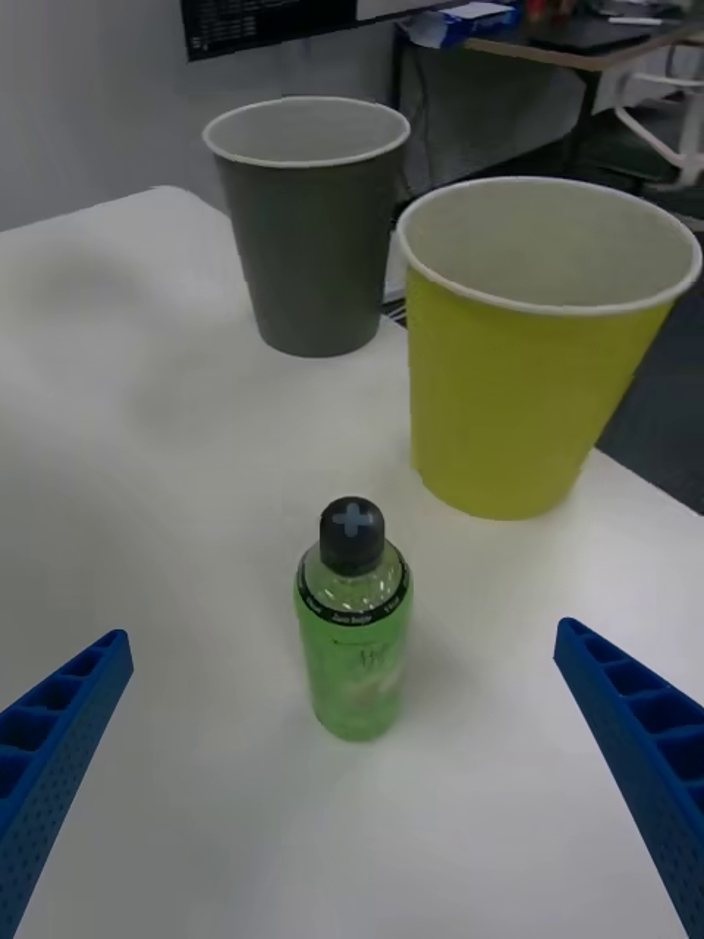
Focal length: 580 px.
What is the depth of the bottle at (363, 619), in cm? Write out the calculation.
Real span ~ 5.7 cm
Opposite edges: (298, 619), (409, 619)
Apparent span = 409 - 298 = 111 px
Depth = focal length * real span / apparent span = 580 * 5.7 / 111 = 29.8 cm
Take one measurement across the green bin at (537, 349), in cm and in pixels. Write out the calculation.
Real span ~ 27.4 cm
Opposite edges: (416, 469), (587, 184)
Apparent span = sqrt((587 - 416)**2 + (469 - 184)**2) = 332 px
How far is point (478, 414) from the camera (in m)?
0.428
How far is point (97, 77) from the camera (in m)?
1.574
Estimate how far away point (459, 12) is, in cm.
187.7
